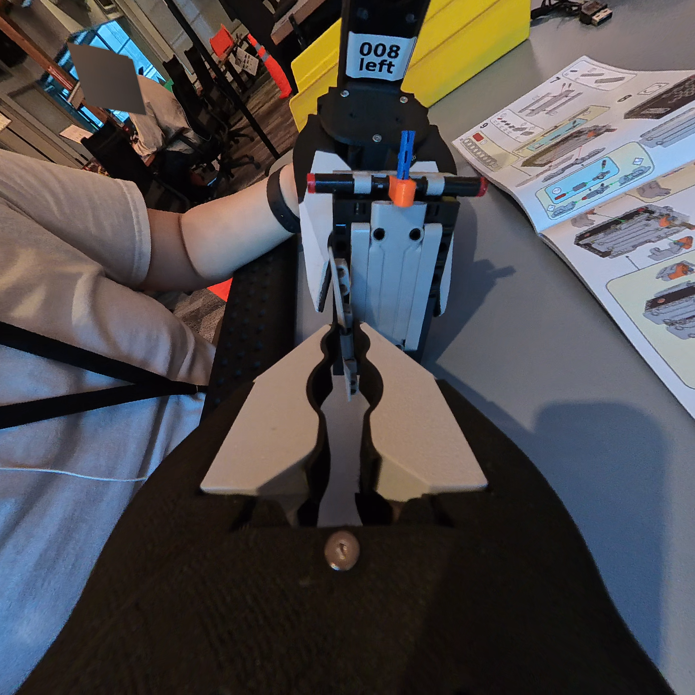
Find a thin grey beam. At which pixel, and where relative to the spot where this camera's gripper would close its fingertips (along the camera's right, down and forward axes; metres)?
[346,338], offset (0.001, 0.009, -0.010)

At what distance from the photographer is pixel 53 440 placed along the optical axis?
0.693ft

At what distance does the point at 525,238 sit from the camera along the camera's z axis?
20.9cm

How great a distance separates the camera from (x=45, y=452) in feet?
0.676

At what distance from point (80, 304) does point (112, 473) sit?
14.8cm

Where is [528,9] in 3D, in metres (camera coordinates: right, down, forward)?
(0.195, -0.363, 0.314)

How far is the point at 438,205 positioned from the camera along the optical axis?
0.426 ft

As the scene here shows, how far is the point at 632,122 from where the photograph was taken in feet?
0.623

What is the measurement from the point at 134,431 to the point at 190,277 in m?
0.229

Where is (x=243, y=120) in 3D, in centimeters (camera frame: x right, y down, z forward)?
(-161.0, -351.3, 451.0)

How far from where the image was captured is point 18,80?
4506mm

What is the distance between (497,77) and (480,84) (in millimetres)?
19

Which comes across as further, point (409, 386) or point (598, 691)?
point (409, 386)

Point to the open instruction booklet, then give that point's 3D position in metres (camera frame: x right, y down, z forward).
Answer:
(602,196), at (0.165, -0.098, 0.189)

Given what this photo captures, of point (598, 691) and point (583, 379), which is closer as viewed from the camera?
point (598, 691)

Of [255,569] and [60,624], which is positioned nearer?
[255,569]

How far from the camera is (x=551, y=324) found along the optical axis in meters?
0.171

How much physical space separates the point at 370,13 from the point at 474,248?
5.94 inches

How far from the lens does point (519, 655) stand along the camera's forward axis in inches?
1.56
